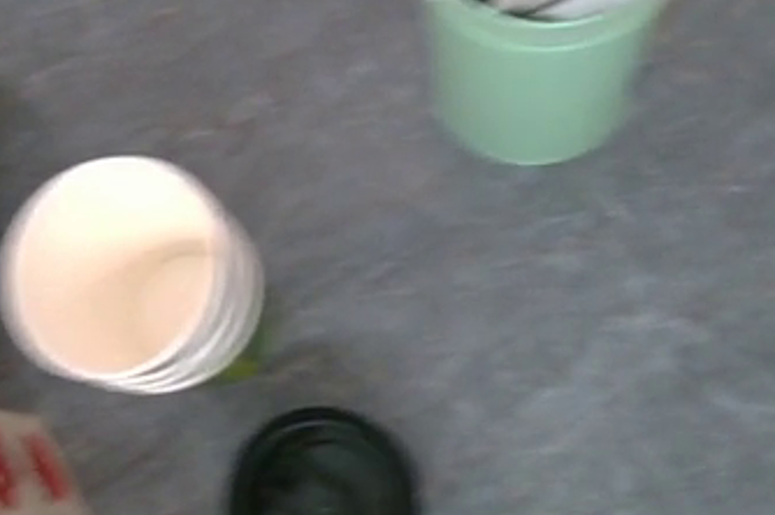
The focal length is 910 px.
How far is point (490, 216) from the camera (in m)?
0.487
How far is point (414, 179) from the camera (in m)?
0.501
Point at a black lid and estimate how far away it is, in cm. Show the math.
Location: (326, 488)
Edges: (230, 509), (416, 509)
Size in pixels = 416 - 230 = 186 px
True size ≈ 8.5 cm
Depth = focal length × true size / size in pixels = 910 × 8.5 / 186 = 41.6 cm
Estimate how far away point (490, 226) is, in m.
0.486
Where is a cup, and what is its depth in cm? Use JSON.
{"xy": [128, 279], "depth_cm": 44.0}
